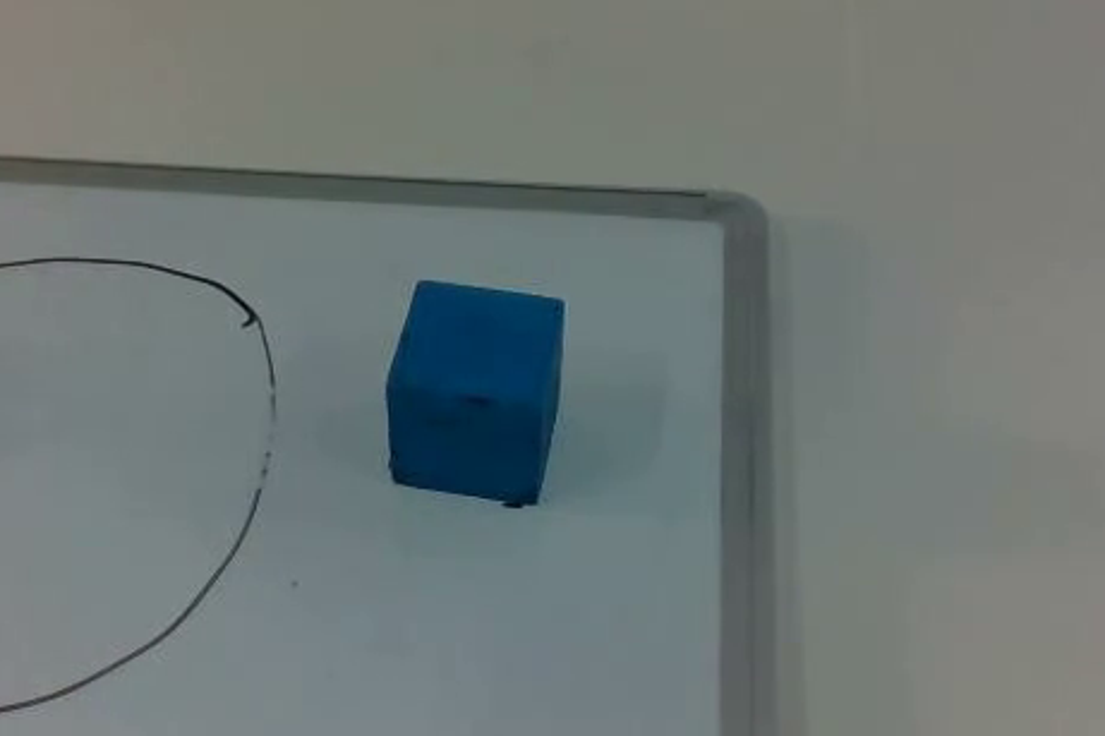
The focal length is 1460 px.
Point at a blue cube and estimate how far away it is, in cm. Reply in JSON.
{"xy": [475, 389], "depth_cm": 44.6}
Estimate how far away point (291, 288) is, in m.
0.56
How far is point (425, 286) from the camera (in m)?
0.48
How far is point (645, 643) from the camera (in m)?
0.44
